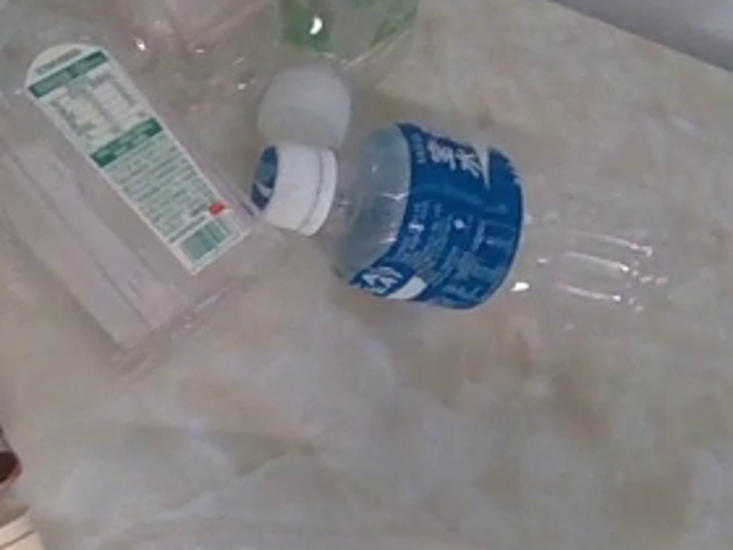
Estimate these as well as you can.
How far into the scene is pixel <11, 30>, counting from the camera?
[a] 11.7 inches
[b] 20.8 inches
a
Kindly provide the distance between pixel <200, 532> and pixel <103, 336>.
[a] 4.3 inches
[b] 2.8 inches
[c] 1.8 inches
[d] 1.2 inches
b
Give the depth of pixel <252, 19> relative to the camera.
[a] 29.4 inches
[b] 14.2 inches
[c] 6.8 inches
b
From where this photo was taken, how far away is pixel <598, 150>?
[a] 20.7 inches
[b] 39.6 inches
a
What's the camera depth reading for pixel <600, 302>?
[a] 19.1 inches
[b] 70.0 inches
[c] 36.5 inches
a
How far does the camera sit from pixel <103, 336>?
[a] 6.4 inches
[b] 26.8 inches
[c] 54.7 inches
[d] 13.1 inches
d
